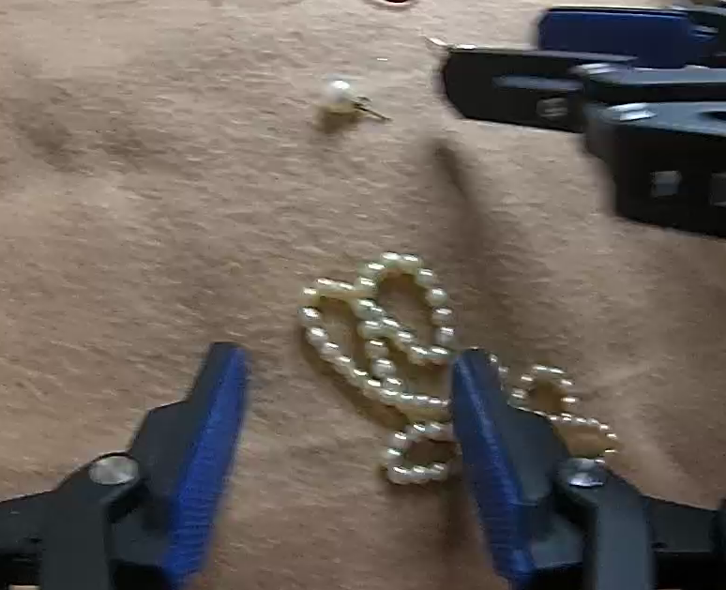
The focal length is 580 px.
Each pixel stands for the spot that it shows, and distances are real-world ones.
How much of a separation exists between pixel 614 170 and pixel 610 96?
22mm

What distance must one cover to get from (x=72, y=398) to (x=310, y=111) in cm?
9.2

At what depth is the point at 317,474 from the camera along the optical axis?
0.396 feet

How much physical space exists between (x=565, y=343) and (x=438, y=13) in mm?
109

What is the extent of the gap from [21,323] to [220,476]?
0.058 m

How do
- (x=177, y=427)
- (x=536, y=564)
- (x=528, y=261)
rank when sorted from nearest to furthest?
(x=536, y=564) < (x=177, y=427) < (x=528, y=261)

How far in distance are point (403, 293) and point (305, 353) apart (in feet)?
0.091

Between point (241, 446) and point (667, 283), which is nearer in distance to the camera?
point (241, 446)

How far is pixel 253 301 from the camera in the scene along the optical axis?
128mm

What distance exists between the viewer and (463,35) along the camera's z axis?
6.57 inches

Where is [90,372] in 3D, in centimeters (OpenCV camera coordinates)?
(-5.8, 1.8, 11.4)

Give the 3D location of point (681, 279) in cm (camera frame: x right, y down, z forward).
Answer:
(9.9, -0.2, 16.2)

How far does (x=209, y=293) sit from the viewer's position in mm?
126

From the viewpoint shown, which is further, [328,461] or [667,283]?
[667,283]

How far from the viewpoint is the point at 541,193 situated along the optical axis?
0.156 metres

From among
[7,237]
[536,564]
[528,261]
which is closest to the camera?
[536,564]

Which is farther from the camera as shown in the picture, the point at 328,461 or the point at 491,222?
the point at 491,222

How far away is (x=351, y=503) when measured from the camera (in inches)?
4.74

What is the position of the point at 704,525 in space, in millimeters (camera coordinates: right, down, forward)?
(52, 38, 73)

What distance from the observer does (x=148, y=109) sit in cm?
13.3

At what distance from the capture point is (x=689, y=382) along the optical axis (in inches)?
5.97

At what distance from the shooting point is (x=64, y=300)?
4.57 inches

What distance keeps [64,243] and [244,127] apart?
0.054 metres
